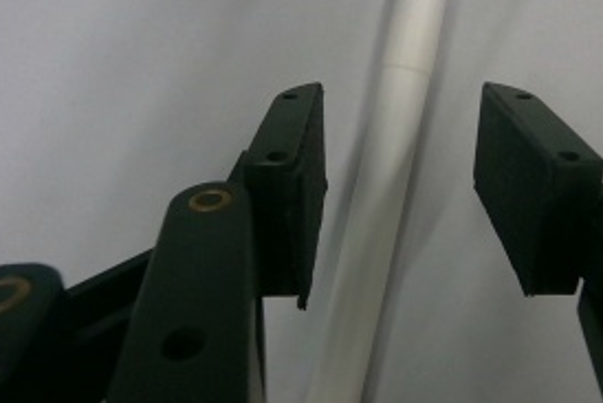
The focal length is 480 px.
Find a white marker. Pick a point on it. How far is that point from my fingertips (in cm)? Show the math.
Where the fingertips would meet: at (412, 151), depth ~ 11.2 cm
White marker: at (388, 166), depth ~ 11.8 cm
Forward = object depth - fingertip depth = 11.8 - 11.2 = 0.6 cm
Right of the fingertips ~ -0.5 cm
Down from the fingertips ~ 0.4 cm
Total distance = sqrt(forward**2 + right**2 + down**2) = sqrt(0.6**2 + (-0.5)**2 + 0.4**2) = 0.9 cm
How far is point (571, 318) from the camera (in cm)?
12.5
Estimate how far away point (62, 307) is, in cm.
6.0
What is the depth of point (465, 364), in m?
0.12
